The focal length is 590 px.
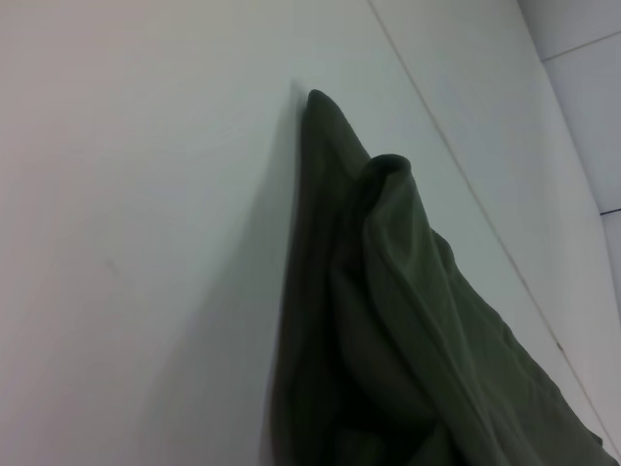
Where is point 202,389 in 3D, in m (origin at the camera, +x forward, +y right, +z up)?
(0.161, -0.029, -0.042)

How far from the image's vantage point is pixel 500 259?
459 millimetres

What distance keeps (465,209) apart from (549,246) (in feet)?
0.857

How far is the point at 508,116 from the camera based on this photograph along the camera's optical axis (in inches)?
24.23

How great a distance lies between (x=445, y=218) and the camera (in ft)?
1.221

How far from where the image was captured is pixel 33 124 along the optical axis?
13.7cm

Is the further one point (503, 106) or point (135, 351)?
point (503, 106)

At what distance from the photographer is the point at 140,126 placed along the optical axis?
0.165 metres

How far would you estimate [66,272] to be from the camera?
5.30 inches

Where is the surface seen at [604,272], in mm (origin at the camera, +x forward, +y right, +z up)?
(978, 476, -64)

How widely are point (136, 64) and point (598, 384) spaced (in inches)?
26.19

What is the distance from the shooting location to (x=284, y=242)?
0.212 metres

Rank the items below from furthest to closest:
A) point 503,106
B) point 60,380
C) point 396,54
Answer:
point 503,106, point 396,54, point 60,380

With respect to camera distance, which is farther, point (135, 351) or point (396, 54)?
point (396, 54)

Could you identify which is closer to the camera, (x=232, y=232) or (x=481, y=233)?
(x=232, y=232)

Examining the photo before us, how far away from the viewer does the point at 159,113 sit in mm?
173

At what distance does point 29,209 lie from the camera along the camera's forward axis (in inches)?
5.15

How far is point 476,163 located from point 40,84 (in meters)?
0.379

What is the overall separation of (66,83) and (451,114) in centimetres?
33.6

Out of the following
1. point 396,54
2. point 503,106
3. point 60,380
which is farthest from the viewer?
point 503,106

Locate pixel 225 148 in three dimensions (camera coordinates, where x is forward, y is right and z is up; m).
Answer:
(0.196, -0.028, 0.028)

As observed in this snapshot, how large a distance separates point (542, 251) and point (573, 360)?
0.364 ft

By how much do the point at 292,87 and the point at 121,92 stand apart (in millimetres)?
96
